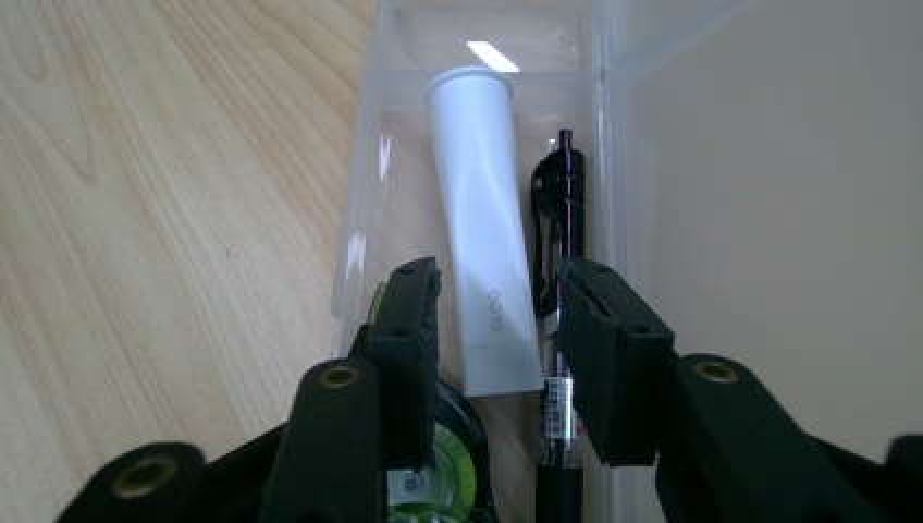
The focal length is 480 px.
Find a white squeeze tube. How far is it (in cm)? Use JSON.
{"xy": [469, 94], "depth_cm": 12.9}
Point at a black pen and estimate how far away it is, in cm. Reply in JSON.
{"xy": [558, 181], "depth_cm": 14.2}
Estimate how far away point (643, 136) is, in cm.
15.2
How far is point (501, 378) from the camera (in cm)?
11.6
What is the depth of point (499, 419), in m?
0.133
